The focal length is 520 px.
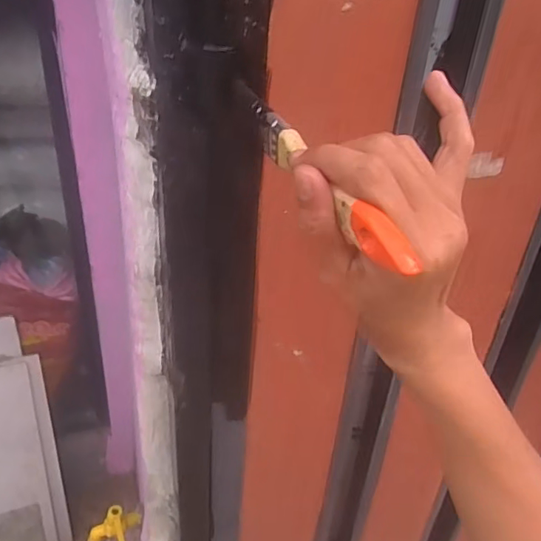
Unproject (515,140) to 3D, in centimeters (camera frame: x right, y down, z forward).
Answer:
(19.7, -10.5, 41.8)

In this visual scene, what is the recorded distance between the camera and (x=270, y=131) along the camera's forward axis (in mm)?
262

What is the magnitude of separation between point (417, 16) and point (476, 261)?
0.238 metres

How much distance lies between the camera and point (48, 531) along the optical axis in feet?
4.956

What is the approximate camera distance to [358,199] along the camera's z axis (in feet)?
0.704

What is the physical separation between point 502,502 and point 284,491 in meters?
0.326

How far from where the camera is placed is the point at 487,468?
28.5 cm

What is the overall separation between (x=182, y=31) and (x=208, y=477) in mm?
417

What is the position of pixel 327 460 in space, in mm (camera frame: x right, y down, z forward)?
(61, 206, 566)

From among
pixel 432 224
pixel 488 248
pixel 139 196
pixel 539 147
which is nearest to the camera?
pixel 432 224

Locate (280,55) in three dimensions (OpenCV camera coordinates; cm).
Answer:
(0.6, -13.6, 32.4)

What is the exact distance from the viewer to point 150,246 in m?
0.397

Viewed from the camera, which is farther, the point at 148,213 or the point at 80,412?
the point at 80,412

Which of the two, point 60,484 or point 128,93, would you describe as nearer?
point 128,93

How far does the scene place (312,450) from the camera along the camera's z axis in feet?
1.797

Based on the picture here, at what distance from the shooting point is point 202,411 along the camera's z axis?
0.471m

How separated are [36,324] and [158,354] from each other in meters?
1.161

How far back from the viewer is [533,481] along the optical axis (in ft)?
0.945

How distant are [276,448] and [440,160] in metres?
0.374

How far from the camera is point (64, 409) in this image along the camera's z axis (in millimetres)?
1523

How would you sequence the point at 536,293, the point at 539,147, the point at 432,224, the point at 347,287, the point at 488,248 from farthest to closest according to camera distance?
the point at 536,293 → the point at 488,248 → the point at 539,147 → the point at 347,287 → the point at 432,224

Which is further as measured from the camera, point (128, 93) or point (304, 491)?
point (304, 491)

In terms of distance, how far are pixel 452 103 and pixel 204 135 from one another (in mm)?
158
